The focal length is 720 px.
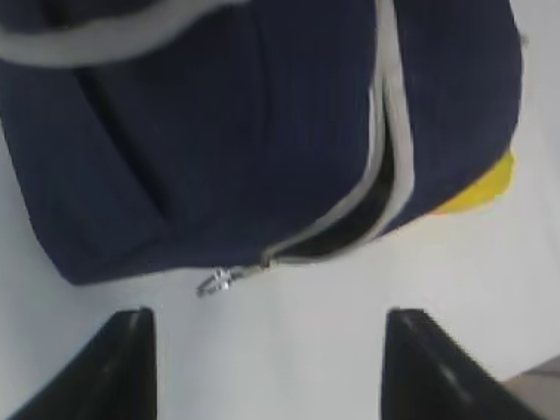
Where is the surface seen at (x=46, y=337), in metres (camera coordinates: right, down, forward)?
(-0.105, 0.057, 0.328)

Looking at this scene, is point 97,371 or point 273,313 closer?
point 97,371

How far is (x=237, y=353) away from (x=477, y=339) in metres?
0.165

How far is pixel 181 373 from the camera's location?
35.9 cm

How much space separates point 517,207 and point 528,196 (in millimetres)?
12

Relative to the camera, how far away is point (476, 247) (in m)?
0.460

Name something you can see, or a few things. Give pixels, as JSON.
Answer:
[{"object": "bag", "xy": [228, 46]}]

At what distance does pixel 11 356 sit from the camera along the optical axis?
0.320 meters

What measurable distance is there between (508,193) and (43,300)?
29.9cm

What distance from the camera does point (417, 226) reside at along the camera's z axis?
43.7 cm

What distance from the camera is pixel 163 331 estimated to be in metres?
0.355

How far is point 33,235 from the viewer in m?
0.327

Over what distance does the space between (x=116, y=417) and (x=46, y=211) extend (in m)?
0.211

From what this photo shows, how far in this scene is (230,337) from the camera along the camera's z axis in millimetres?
373

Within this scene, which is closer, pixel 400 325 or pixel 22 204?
pixel 400 325

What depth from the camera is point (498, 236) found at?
47.0 cm

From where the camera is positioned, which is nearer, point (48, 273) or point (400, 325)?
point (400, 325)

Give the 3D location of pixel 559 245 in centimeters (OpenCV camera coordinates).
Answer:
(18.7, 2.3, 49.7)
